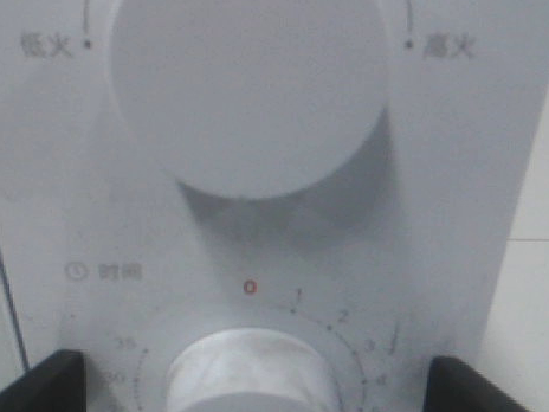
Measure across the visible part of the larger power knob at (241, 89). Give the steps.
Real size ≈ 3.5 cm
Edge pixels: (112, 89), (383, 89)
Size in the image = 383 − 112 = 271 px
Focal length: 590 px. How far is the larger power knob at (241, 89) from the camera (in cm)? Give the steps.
Depth = focal length × real size ÷ size in the image = 590 × 3.5 ÷ 271 = 7.6 cm
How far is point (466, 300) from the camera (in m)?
0.114
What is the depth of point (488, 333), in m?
0.310
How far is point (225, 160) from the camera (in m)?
0.082
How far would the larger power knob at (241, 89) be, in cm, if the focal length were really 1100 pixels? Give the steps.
Depth = focal length × real size ÷ size in the image = 1100 × 3.5 ÷ 271 = 14.2 cm
